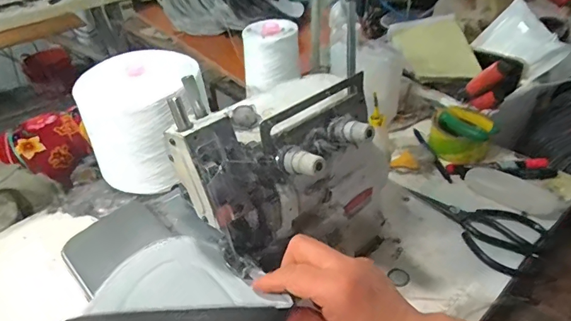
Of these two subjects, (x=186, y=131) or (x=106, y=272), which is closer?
(x=186, y=131)

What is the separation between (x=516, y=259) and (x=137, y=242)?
43.4 cm

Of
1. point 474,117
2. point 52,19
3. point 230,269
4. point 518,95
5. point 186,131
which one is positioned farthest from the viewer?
point 52,19

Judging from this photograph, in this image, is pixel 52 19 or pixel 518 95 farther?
pixel 52 19

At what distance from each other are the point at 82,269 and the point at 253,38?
41.4 cm

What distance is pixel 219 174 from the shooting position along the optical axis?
0.343 meters

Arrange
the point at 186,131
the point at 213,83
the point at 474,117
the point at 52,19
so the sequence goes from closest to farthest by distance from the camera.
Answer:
the point at 186,131, the point at 474,117, the point at 213,83, the point at 52,19

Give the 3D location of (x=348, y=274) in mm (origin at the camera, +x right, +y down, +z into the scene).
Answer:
(47, 85, 316)

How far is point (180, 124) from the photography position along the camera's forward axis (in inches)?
13.24

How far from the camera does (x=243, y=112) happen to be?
0.387m

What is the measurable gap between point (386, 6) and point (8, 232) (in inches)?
33.58

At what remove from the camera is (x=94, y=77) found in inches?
22.26

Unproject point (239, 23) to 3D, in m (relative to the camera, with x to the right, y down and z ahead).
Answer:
(-0.135, -0.404, 1.257)

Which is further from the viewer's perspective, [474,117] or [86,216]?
[474,117]

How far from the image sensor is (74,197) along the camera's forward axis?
2.043ft

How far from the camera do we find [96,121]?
565 mm

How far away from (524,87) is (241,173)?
24.31 inches

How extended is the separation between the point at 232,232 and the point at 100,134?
0.962 ft

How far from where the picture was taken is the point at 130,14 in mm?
1525

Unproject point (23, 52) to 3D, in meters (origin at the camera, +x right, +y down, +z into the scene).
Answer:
(-1.242, -0.511, 2.020)

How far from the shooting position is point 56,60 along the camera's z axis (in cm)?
208.2

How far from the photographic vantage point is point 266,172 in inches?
14.63

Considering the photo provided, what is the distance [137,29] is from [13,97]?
4.089 ft
